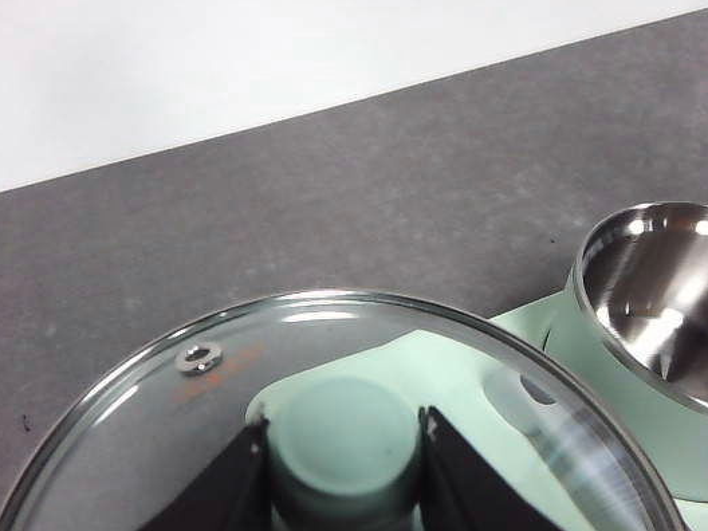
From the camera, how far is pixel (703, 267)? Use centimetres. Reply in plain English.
Along the camera's viewing axis, pixel (703, 267) is 39.6 cm out.
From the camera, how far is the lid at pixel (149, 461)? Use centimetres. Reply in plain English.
Along the camera's viewing axis, the lid at pixel (149, 461) is 15.6 cm out.
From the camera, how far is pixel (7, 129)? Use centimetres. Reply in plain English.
Along the camera's viewing axis, pixel (7, 129) is 56.8 cm out.
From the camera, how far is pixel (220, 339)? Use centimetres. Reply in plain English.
Along the camera's viewing axis, pixel (220, 339) is 18.0 cm out.
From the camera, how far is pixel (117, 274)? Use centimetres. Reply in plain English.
Along the camera's viewing axis, pixel (117, 274) is 52.8 cm out.
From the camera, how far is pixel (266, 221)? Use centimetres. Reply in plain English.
Along the camera's viewing axis, pixel (266, 221) is 57.9 cm out.
